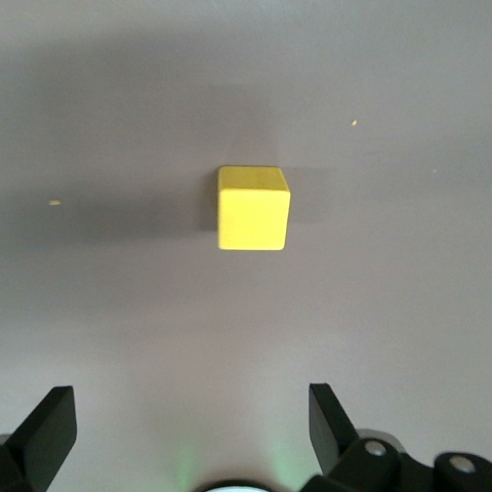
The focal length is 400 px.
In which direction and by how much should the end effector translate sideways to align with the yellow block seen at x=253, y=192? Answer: 1.4 in to the right.
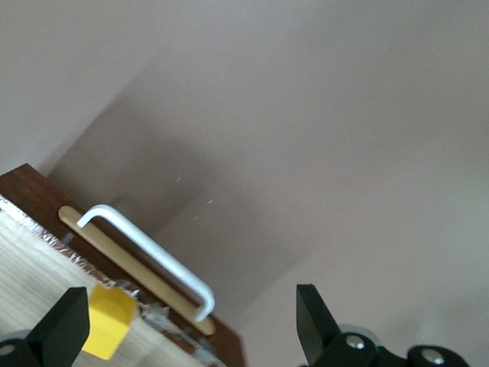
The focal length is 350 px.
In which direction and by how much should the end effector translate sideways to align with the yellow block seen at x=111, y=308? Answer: 3.7 in to the left.
